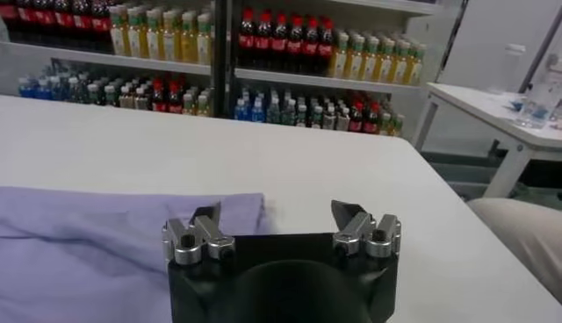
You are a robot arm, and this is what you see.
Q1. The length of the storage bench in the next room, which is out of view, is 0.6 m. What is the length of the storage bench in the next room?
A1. 0.6 m

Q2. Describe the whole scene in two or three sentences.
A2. A black gripper with silver metal parts is held over a white table with a light purple cloth on its left side. Behind the table, shelves are stocked with rows of bottles holding dark, yellow and other coloured drinks. On the right there is another white table with clear plastic items on it, and part of a person's leg in light trousers.

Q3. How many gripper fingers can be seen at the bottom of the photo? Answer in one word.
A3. Two

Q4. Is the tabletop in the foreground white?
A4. Yes, it is white.

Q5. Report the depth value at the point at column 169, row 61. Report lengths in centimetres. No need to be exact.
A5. About 128 centimeters from the camera.

